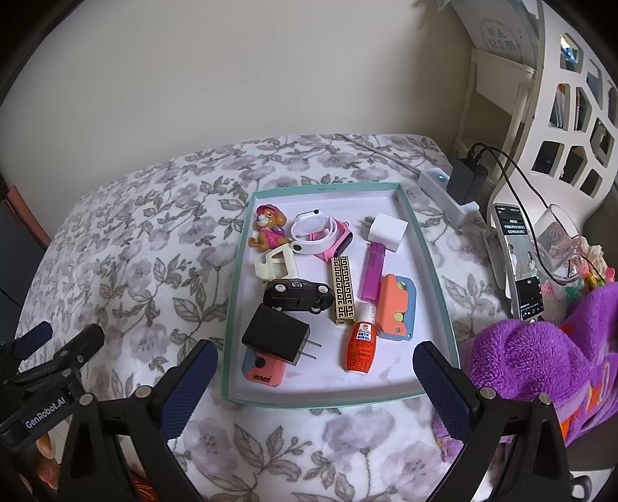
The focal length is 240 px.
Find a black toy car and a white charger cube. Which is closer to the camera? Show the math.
Black toy car: at (290, 295), depth ≈ 23.1 cm
White charger cube: at (387, 231), depth ≈ 28.4 cm
Depths: 23.1 < 28.4
Answer: black toy car
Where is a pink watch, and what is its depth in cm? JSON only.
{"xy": [344, 234], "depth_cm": 29.4}
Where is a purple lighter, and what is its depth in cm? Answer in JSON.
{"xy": [372, 281], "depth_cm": 26.7}
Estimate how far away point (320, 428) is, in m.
0.195
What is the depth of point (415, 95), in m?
0.413
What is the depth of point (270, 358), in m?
0.218
